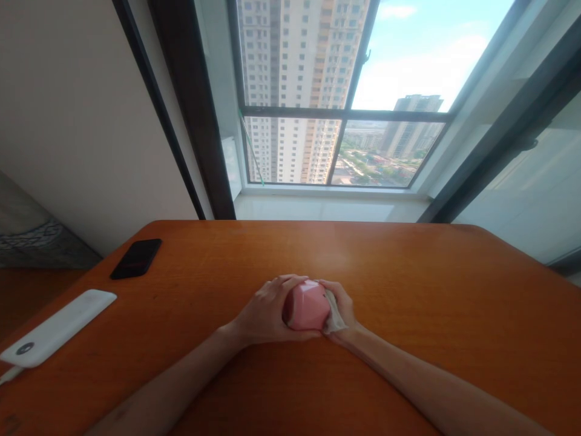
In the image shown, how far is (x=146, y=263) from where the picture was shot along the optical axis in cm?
47.1

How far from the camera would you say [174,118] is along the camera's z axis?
47.4cm

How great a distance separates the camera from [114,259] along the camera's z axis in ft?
1.71

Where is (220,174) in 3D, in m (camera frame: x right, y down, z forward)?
(-0.259, -0.211, 0.676)

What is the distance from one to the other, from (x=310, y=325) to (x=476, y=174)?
0.88m

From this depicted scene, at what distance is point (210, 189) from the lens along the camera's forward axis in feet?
2.30

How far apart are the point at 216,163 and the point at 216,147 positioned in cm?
6.5

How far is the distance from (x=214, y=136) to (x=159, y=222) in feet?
1.59

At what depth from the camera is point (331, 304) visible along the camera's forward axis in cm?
32.2

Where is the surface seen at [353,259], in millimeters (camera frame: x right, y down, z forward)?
(174, 151, 531)

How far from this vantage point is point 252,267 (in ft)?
1.60

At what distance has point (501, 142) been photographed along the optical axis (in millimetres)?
619

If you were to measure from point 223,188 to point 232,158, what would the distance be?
1.43 m

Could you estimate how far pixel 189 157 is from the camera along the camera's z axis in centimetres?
56.0

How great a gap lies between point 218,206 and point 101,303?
501mm

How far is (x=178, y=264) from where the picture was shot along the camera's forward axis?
0.50 meters

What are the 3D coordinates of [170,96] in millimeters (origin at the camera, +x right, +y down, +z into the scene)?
(-304, -406, 454)
